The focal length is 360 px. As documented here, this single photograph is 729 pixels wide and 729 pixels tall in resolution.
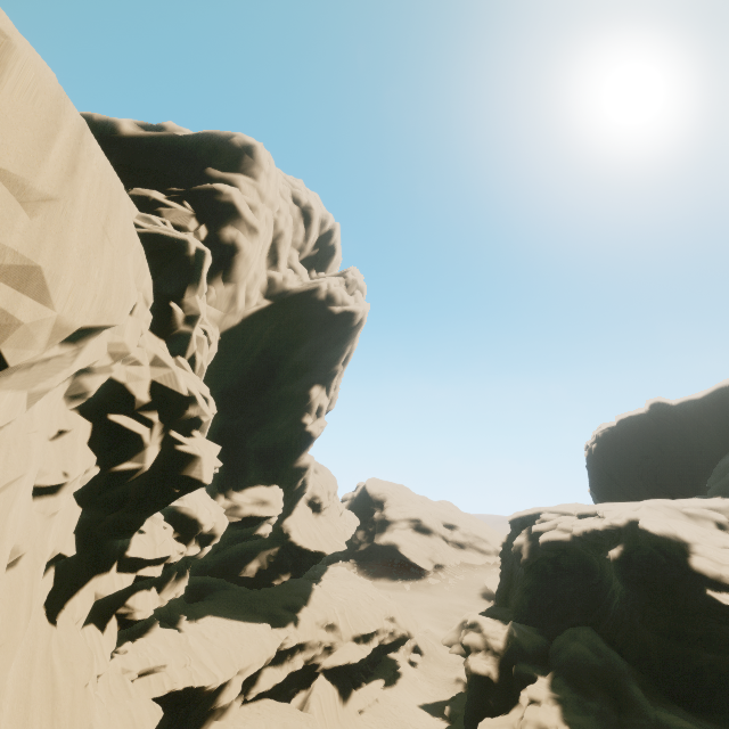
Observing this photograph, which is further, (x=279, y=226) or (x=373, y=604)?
(x=373, y=604)

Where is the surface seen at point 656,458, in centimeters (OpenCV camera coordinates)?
(3554, 1143, 4434)

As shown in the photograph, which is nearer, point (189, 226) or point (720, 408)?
point (189, 226)

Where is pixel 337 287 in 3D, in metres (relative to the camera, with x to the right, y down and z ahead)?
(-2.41, -6.91, 32.75)

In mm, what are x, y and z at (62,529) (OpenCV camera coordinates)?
(-8064, 4389, 9719)

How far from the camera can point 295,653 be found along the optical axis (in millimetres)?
31906

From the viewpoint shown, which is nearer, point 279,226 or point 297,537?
point 279,226

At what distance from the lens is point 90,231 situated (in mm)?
6441

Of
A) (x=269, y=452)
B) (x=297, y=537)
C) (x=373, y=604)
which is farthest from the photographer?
(x=373, y=604)

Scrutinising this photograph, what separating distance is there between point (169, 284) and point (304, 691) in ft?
120

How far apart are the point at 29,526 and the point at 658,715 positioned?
3170 centimetres

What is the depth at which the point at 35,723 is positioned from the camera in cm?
855

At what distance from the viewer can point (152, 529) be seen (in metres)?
18.3

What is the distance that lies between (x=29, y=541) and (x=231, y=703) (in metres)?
24.9

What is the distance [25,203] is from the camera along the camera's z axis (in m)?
5.44

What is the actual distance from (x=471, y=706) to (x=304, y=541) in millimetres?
18635

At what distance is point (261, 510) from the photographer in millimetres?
30016

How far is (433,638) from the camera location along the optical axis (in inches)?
2021

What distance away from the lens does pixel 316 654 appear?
3381 cm

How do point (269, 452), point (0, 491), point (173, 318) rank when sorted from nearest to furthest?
point (0, 491), point (173, 318), point (269, 452)

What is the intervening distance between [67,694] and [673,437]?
55958 millimetres

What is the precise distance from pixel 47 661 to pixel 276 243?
2539cm

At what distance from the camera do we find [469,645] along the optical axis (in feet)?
103
